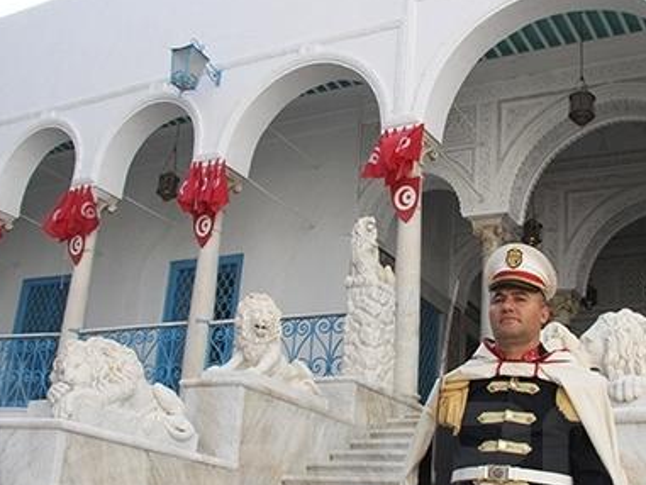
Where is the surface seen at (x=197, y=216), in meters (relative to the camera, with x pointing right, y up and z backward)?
(-1.22, 0.26, -9.04)

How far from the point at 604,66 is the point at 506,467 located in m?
7.44

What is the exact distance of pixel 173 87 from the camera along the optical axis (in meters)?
9.78

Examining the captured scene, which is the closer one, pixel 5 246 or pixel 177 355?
pixel 177 355

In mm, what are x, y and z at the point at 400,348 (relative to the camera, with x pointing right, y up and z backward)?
(636, -860, -7325)

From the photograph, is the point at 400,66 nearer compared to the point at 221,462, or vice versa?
the point at 221,462

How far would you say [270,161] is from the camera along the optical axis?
11202 millimetres

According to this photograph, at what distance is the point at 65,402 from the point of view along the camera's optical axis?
4.65 meters

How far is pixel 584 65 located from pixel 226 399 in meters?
5.48

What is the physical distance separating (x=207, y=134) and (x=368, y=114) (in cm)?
213

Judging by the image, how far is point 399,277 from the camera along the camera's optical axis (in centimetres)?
763

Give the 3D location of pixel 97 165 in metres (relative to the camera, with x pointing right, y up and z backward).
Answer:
(-2.43, 0.84, -10.06)

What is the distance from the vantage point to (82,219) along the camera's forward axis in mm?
9779

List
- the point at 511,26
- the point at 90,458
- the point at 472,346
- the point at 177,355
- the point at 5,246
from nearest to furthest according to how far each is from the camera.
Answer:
the point at 90,458 < the point at 511,26 < the point at 177,355 < the point at 472,346 < the point at 5,246

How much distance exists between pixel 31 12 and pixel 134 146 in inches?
121

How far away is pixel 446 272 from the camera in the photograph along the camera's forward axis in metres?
11.0

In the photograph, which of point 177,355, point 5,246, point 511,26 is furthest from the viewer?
point 5,246

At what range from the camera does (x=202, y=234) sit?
29.4 ft

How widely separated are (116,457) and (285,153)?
6791mm

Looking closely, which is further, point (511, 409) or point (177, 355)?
point (177, 355)

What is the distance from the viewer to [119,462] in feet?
15.3

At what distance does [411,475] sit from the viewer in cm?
244

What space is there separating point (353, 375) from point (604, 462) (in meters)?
4.88
